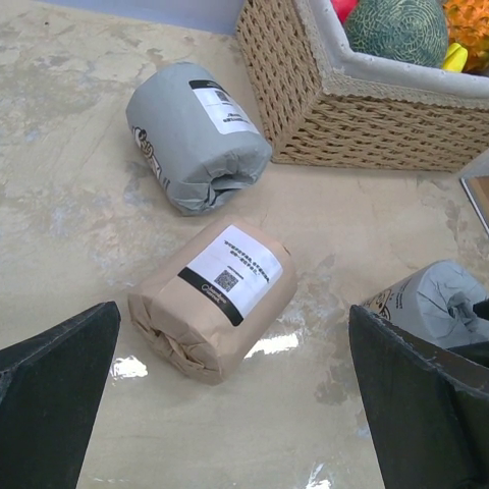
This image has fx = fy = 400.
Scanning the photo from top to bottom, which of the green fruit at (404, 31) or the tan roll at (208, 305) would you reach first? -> the green fruit
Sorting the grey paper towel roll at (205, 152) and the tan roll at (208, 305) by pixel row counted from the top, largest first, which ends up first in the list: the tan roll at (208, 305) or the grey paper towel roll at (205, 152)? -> the tan roll
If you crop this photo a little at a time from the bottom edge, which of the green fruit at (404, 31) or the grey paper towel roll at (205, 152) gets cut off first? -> the grey paper towel roll
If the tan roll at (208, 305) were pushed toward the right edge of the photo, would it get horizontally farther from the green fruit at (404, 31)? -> no
